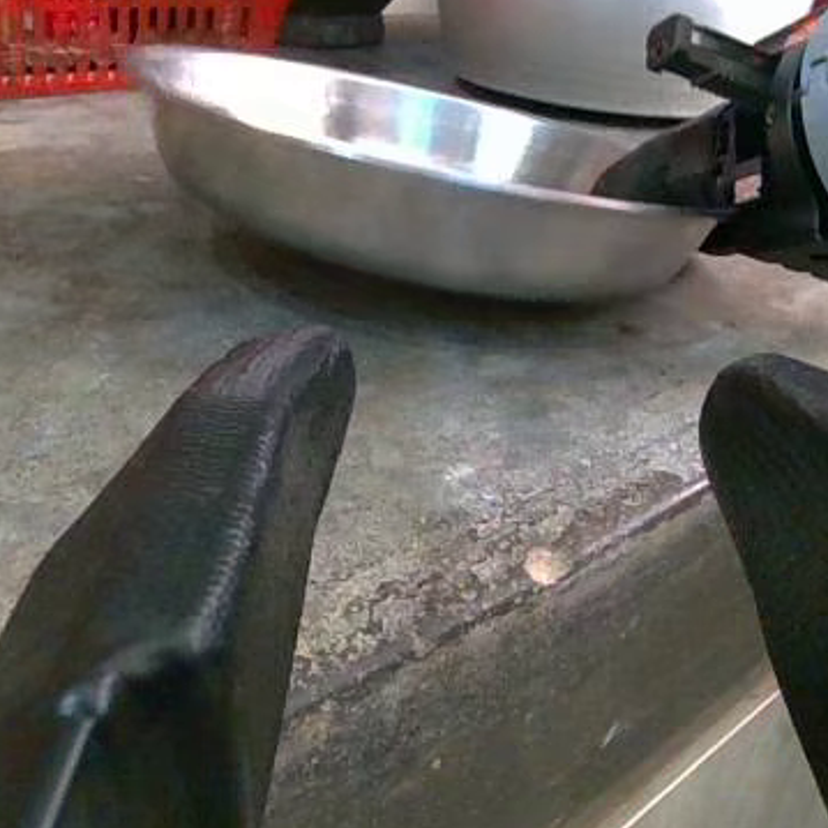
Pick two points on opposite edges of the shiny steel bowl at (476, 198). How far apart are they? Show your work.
Real span ≈ 14.7 cm
Edge pixels: (154, 127), (697, 247)
Span in the image = √((697 − 154)² + (247 − 127)²) = 556 px
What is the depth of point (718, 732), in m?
0.24
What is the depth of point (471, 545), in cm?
16.1
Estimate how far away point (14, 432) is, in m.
0.18
